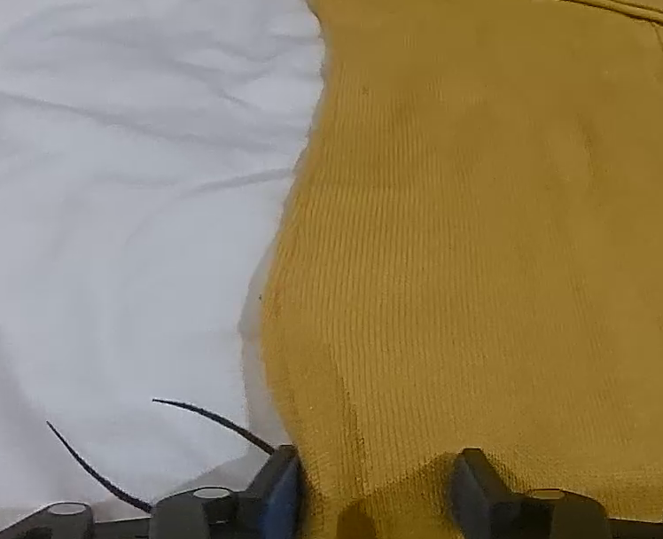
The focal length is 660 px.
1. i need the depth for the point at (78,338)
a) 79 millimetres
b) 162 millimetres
b)
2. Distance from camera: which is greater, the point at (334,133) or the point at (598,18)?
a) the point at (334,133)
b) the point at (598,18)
b)
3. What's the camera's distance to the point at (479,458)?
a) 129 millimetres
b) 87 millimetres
a)
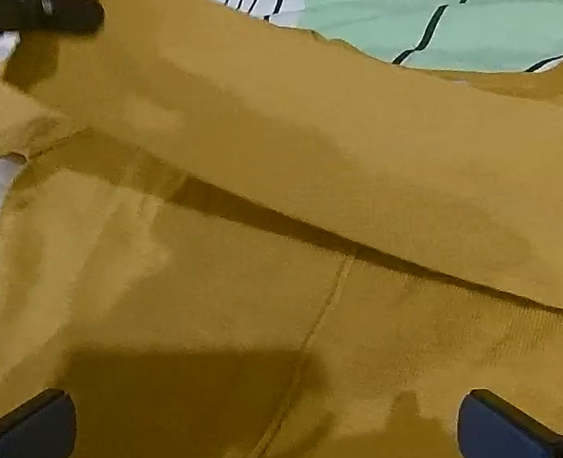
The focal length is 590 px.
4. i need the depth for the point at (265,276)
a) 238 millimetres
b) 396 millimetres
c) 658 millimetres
a)
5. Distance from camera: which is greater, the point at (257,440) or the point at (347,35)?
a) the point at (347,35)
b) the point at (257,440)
a)
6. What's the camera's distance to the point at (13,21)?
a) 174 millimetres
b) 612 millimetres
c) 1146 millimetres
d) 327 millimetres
a)
